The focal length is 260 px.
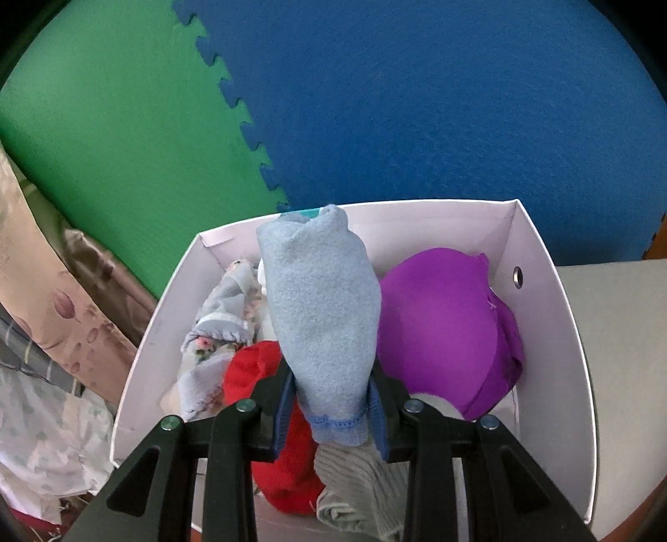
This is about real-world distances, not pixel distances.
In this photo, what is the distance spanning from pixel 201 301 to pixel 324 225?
0.612 ft

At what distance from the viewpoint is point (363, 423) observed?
0.341 feet

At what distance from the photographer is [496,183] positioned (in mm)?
275

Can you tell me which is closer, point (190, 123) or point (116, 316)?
point (190, 123)

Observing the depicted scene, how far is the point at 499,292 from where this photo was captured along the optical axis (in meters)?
0.201

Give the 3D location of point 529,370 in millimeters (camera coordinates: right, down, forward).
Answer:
(151, 63, 142)

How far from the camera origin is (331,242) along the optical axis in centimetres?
8.5

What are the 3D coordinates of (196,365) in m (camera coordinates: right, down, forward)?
(-0.085, 0.051, 0.144)

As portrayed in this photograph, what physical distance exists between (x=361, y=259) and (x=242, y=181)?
30.4cm

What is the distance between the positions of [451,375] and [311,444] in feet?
0.294

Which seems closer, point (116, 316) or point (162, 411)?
point (162, 411)

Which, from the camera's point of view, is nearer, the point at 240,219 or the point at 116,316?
the point at 240,219

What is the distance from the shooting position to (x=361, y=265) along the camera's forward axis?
9.1cm

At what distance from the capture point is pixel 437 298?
148mm

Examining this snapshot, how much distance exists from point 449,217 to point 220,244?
0.674ft

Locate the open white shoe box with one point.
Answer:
(555,334)

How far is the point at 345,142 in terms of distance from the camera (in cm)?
27.2

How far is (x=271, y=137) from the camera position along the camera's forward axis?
0.904ft
